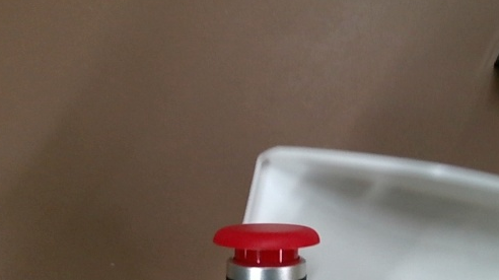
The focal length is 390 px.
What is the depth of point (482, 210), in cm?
19.6
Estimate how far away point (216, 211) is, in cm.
36.0
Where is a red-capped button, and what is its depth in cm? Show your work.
Position in the image: (264, 245)
Edge pixels: (218, 245), (312, 245)
Apparent size = 312 - 218 = 94 px
Real size ≈ 3.4 cm
Depth = focal length * real size / apparent size = 390 * 3.4 / 94 = 14.1 cm
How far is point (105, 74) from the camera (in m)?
0.369
